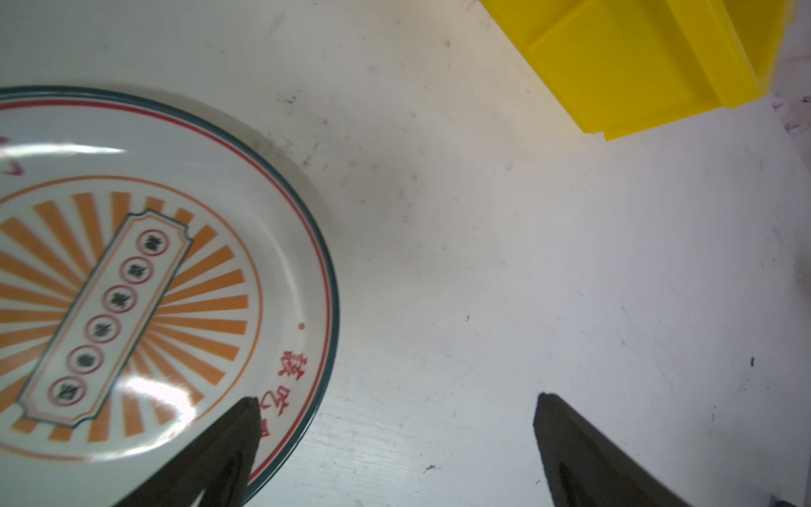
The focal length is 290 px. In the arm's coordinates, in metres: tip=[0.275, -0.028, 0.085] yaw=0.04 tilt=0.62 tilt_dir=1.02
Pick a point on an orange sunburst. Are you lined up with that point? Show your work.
Orange sunburst: at (218, 302)
Spot straight below the gripper: (347, 349)
Gap right in the image ≈ -0.064 m
Gap up in the image ≈ 0.030 m
Image right, in the arm's axes = (cos(yaw), sin(yaw)) = (cos(0.04), sin(0.04)) = (0.999, 0.040)
Image up, in the arm's axes = (-sin(yaw), cos(yaw)) = (-0.040, 0.999)
Move = gap right × image right + gap up × image up = -0.064 × (0.999, 0.040) + 0.030 × (-0.040, 0.999) = (-0.065, 0.027) m
Target = tip + move = (0.275, -0.028) + (-0.065, 0.027) = (0.210, -0.001) m
Distance to move = √((-0.065)² + 0.027²) = 0.070 m
Lined up (within 0.02 m)? 0.070 ≥ 0.02, so no
